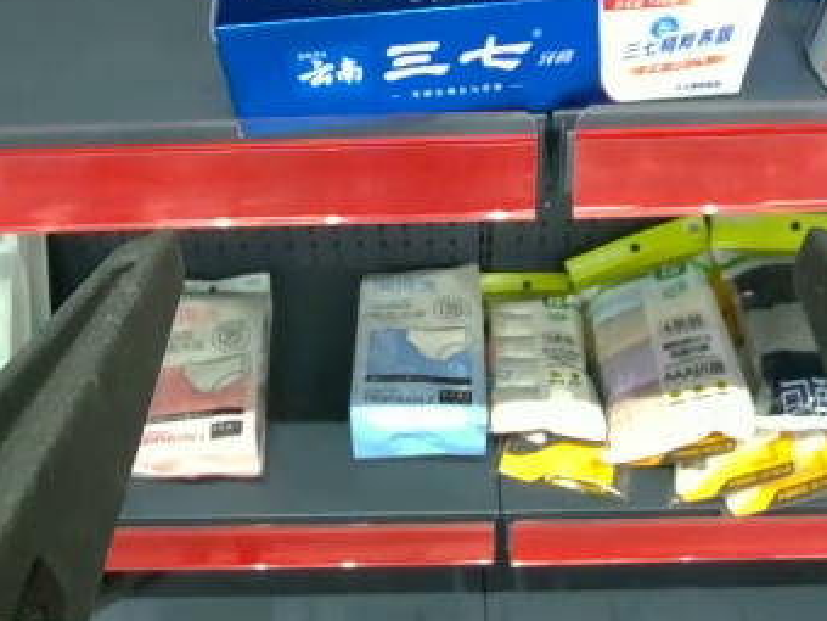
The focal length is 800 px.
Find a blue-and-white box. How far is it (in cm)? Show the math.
Pixel: (567, 30)
Edges: (222, 59), (763, 14)
Size in pixels = √((763 - 222)² + (59 - 14)²) = 543 px
True size ≈ 21.1 cm
Depth = focal length × true size / size in pixels = 800 × 21.1 / 543 = 31.1 cm
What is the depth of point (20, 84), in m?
0.364
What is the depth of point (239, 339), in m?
0.714
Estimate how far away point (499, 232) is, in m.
0.762
